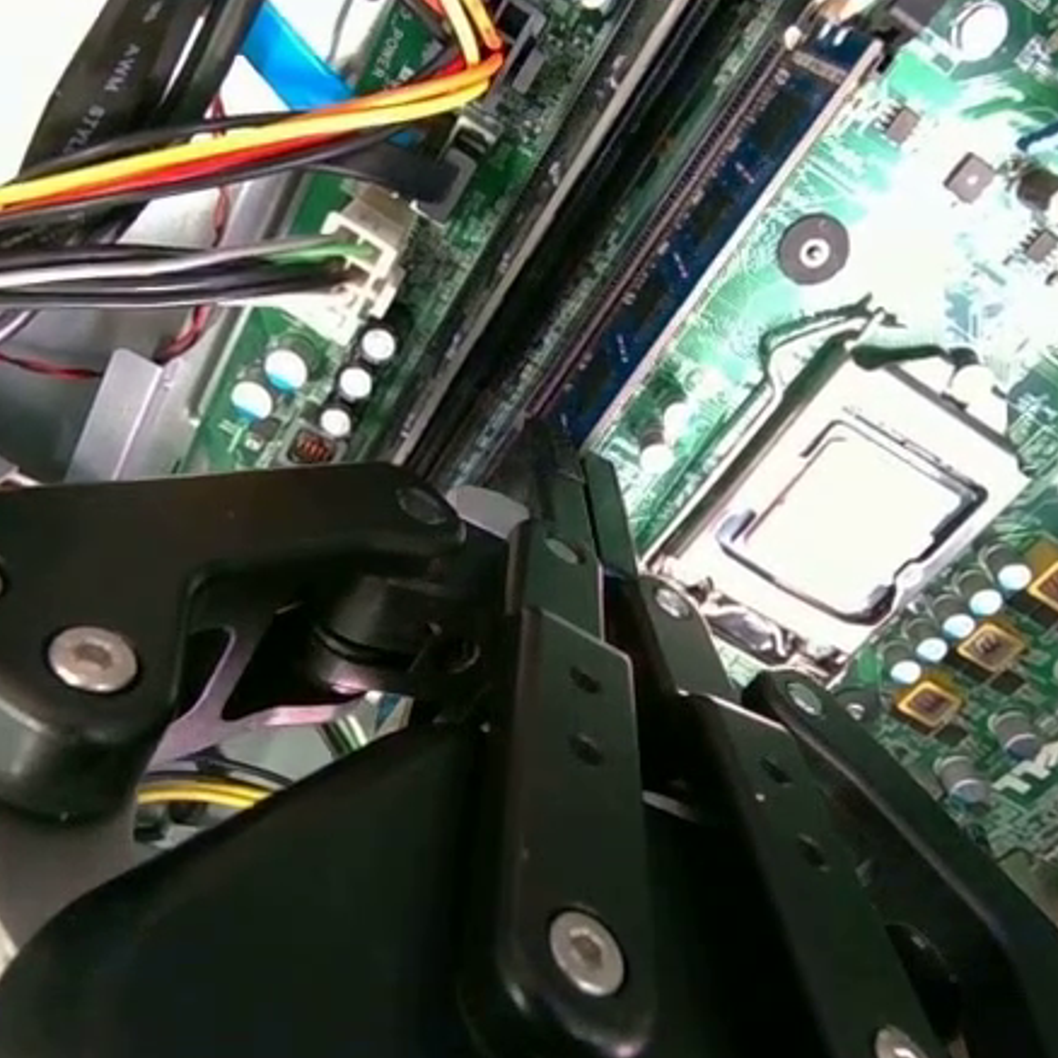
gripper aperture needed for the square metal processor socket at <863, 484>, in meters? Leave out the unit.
0.056
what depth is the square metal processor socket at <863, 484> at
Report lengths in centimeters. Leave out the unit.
18.2
